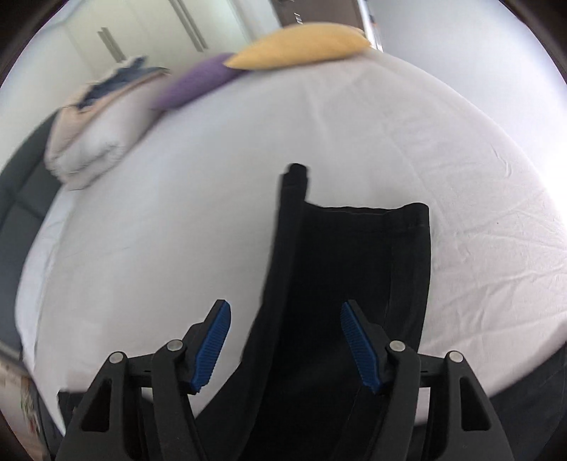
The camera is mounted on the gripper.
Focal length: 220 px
The photo places the surface at column 246, row 303 at a depth of 19.7 cm.
For the surface at column 201, row 197 versus the surface at column 363, row 395, the deeper object is the surface at column 201, row 197.
Along the camera's viewing axis, the surface at column 221, row 118 is 44.3 cm out.
The surface at column 166, row 248 has a depth from the camera of 27.4 cm.
Out of the surface at column 445, row 287 and the surface at column 308, row 136, closest to the camera is the surface at column 445, row 287.
The Euclidean distance from the surface at column 221, row 118 to the surface at column 246, row 303 measures 44.8 cm.
